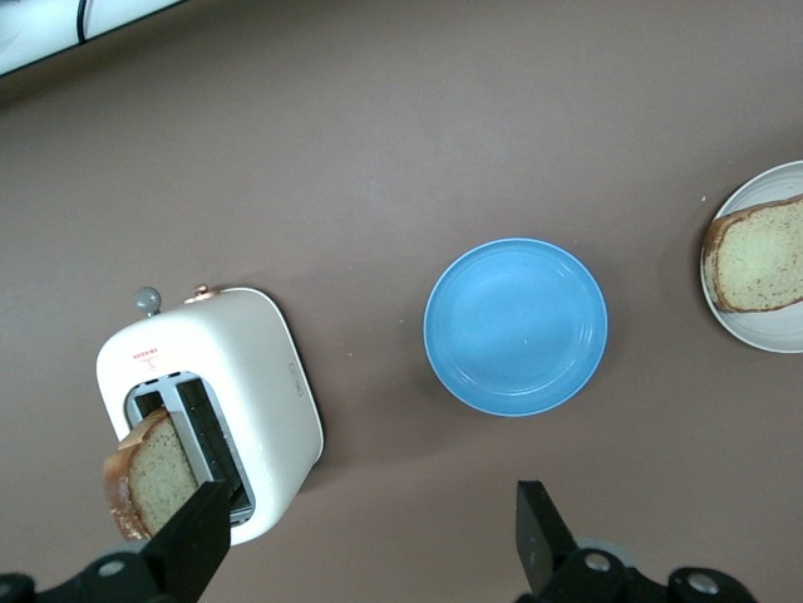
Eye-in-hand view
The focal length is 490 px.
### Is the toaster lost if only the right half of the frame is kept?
yes

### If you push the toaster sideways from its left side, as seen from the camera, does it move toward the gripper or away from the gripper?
toward the gripper

